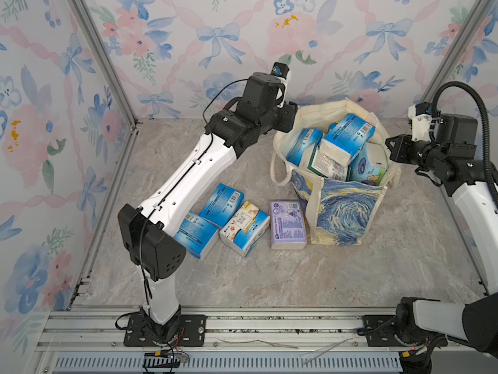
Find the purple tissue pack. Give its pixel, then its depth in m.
(287, 213), 0.911 m
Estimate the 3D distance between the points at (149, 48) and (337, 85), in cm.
69.9
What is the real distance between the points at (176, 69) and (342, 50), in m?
0.60
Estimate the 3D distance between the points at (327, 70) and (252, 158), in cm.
42.9
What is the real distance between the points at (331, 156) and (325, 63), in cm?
42.2
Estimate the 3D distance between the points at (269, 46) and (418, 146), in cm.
58.9
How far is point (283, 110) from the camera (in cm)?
67.3
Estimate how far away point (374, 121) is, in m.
0.82
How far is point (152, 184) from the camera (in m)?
1.04
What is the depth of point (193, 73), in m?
1.11
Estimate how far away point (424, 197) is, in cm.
101.2
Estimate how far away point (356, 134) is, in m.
0.80
